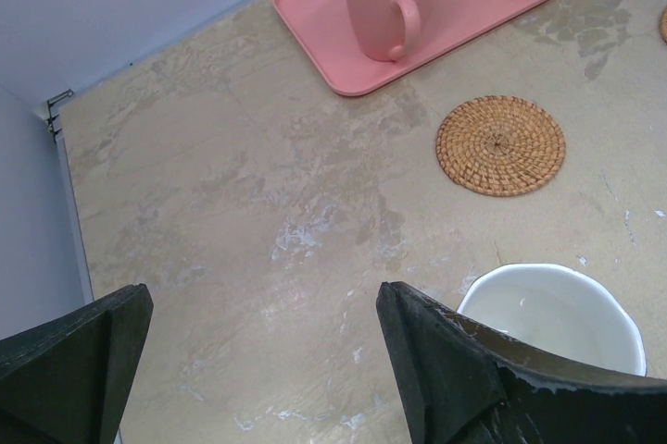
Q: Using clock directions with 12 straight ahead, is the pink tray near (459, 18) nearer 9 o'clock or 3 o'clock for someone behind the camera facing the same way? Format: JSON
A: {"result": "3 o'clock"}
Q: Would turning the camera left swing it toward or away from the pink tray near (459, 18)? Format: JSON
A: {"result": "away from"}
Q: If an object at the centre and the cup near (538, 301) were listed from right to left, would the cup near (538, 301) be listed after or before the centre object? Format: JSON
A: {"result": "before"}
